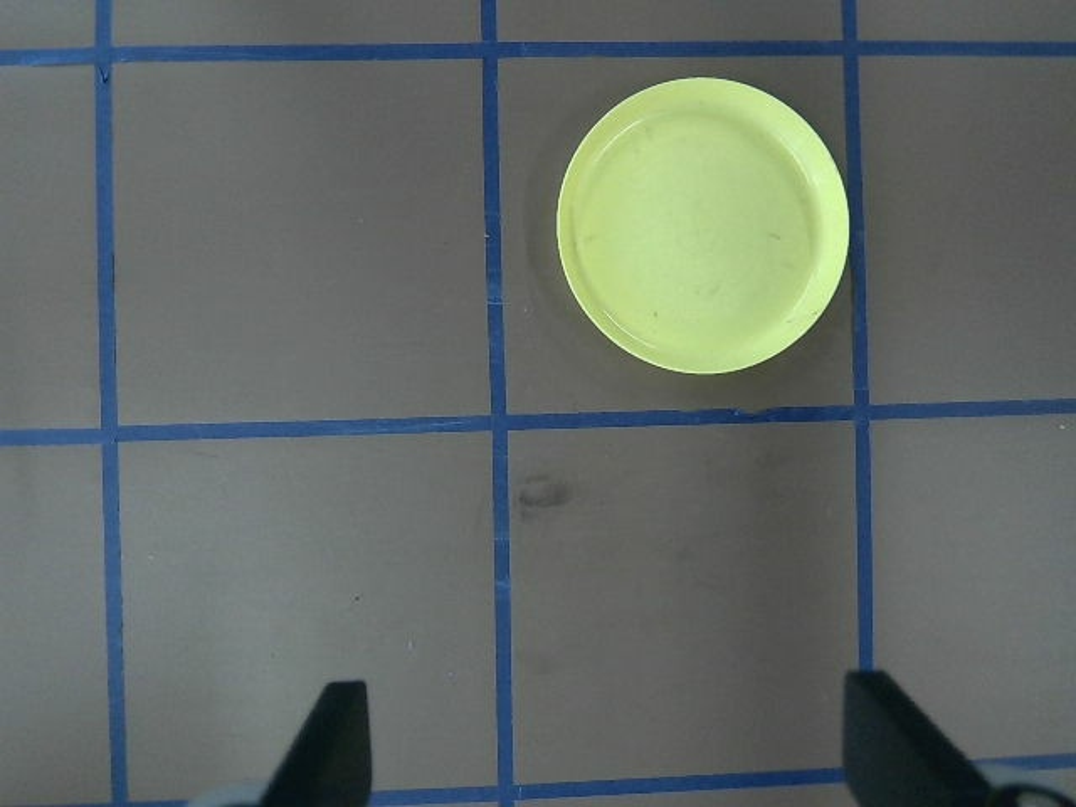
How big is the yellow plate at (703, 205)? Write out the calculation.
Actual size: about 18.5 cm
Edge pixels: (598, 122), (806, 330)
Size in pixels = sqrt((806 - 598)^2 + (330 - 122)^2) = 294 px
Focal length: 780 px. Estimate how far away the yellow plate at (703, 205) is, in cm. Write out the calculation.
Depth = focal length * actual size / size in pixels = 780 * 18.5 / 294 = 49.1 cm
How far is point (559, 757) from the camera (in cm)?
50.7
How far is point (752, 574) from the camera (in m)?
0.511
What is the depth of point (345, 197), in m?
0.494
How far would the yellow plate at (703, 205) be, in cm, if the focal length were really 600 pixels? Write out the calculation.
Depth = focal length * actual size / size in pixels = 600 * 18.5 / 294 = 37.8 cm
